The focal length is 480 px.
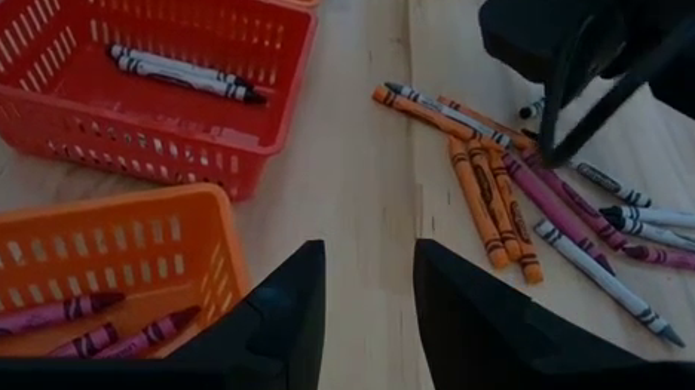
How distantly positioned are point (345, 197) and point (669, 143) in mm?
265

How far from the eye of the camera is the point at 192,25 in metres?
0.278

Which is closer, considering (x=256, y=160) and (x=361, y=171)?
(x=256, y=160)

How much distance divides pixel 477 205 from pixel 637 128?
0.592ft

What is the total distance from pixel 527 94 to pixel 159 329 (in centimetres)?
30.2

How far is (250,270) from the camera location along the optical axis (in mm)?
228

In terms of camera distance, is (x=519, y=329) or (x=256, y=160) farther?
(x=256, y=160)

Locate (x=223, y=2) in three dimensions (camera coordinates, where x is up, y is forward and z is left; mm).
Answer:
(109, 266, 70)

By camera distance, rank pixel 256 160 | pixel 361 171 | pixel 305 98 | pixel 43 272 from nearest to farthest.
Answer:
pixel 43 272
pixel 256 160
pixel 361 171
pixel 305 98

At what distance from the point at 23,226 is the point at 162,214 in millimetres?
46

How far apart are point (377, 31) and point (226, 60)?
0.134 meters

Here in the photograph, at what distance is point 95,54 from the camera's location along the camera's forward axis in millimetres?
284

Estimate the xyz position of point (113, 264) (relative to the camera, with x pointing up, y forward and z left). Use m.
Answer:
(-0.028, 0.190, 0.094)

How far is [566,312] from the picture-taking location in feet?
0.845

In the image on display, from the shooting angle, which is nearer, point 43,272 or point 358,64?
point 43,272

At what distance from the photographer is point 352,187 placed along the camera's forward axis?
0.274 m

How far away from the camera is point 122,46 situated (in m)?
0.286

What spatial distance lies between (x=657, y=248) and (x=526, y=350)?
0.281 m

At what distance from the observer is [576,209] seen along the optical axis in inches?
11.80

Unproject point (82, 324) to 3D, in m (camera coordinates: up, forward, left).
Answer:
(-0.053, 0.194, 0.109)

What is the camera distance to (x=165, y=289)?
0.689 feet

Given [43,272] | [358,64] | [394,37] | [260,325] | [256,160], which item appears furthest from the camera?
[394,37]

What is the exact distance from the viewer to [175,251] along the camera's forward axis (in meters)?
0.198
